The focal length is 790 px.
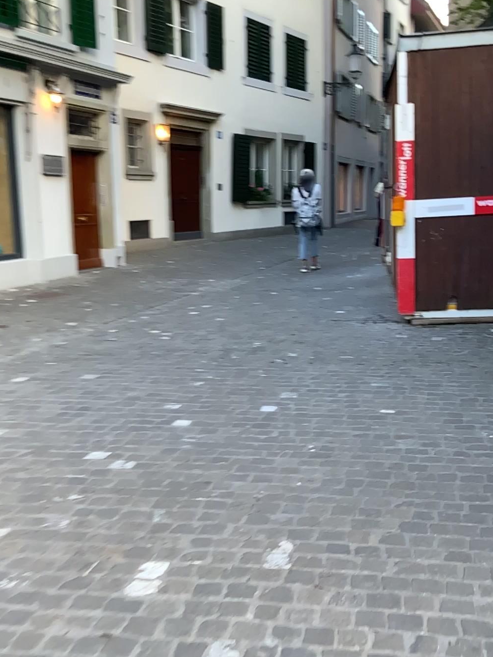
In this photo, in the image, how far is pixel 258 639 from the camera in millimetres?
2097

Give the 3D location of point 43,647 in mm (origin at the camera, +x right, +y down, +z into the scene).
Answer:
(-536, 846, 2105)

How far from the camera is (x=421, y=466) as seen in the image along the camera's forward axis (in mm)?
3402

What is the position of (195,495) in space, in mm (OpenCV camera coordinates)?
(-205, 677, 3194)

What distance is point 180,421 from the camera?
4.31 m

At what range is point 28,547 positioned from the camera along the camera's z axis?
9.05ft

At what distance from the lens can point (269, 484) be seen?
3.28m

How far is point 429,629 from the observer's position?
2118 millimetres

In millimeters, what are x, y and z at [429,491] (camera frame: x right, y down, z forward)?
(717, 645, 3100)

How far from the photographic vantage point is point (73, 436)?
4.10m

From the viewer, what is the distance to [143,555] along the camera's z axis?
104 inches

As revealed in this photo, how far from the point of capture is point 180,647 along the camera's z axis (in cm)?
208
